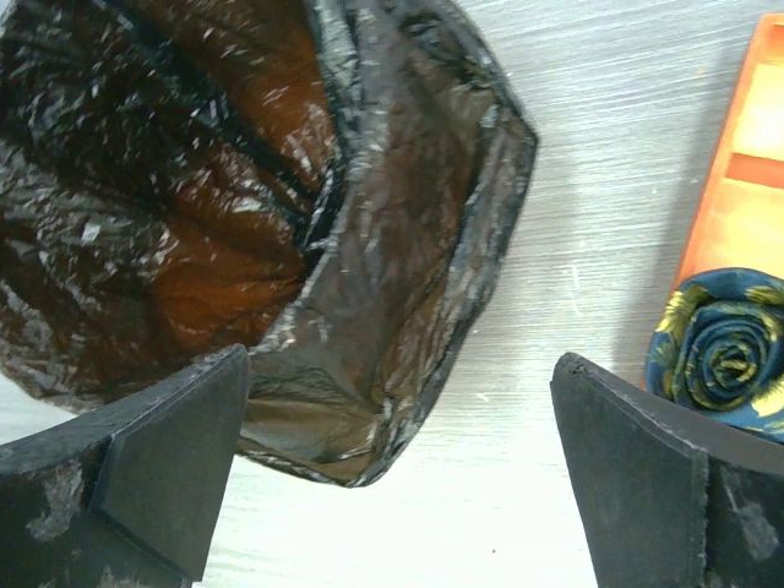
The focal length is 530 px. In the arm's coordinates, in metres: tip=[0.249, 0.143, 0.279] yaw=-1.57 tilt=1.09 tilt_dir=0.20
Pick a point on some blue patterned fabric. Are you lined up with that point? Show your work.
Blue patterned fabric: pixel (752, 361)
Going straight down, the gripper lands at: (530, 383)
Gap right in the image ≈ 0.133 m
Gap up in the image ≈ 0.010 m
Image right, in the arm's axes = (cos(yaw), sin(yaw)) = (cos(-1.57), sin(-1.57)) = (0.001, -1.000)
Image up, in the arm's axes = (-sin(yaw), cos(yaw)) = (1.000, 0.001)
Move = gap right × image right + gap up × image up = 0.133 × (0.001, -1.000) + 0.010 × (1.000, 0.001) = (0.010, -0.133) m
Target = tip + move = (0.249, 0.143) + (0.010, -0.133) = (0.259, 0.010) m
Length of the move = √(0.010² + (-0.133)²) = 0.133 m
Lined up (within 0.02 m)? 0.133 ≥ 0.02, so no
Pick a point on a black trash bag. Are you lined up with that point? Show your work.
Black trash bag: pixel (146, 178)
Going straight down, the gripper lands at: (530, 383)
Gap right in the image ≈ -0.227 m
Gap up in the image ≈ 0.135 m
Image right, in the arm's axes = (cos(yaw), sin(yaw)) = (cos(-1.57), sin(-1.57)) = (0.001, -1.000)
Image up, in the arm's axes = (-sin(yaw), cos(yaw)) = (1.000, 0.001)
Move = gap right × image right + gap up × image up = -0.227 × (0.001, -1.000) + 0.135 × (1.000, 0.001) = (0.135, 0.227) m
Target = tip + move = (0.249, 0.143) + (0.135, 0.227) = (0.384, 0.370) m
Length of the move = √(0.135² + 0.227²) = 0.264 m
Lined up (within 0.02 m)? 0.264 ≥ 0.02, so no
